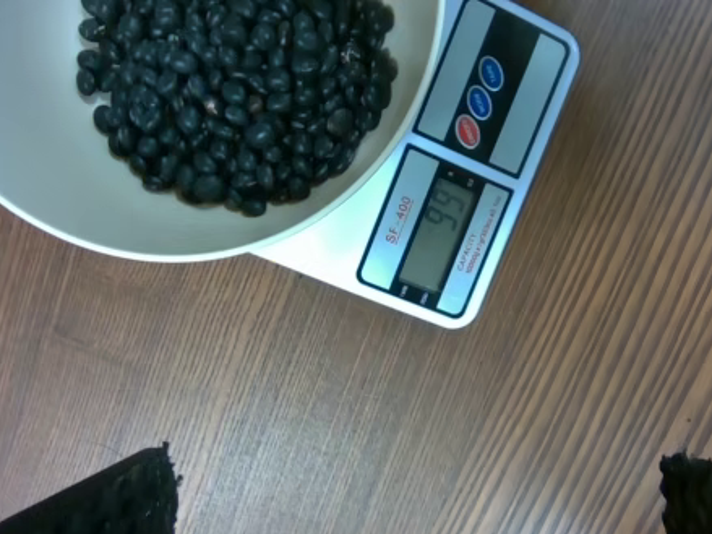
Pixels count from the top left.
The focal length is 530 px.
Input: need the TCP aimed at the bowl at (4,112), camera frame up or down?
Output: up
Input: left shift needed to align gripper with the bowl?
Output: yes
Input: how far ahead along the gripper direction is the scale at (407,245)
I need it in cm.
Output: 16.5 centimetres
Input: Is the target, the scale, left or right of where the fingers are?
Output: left
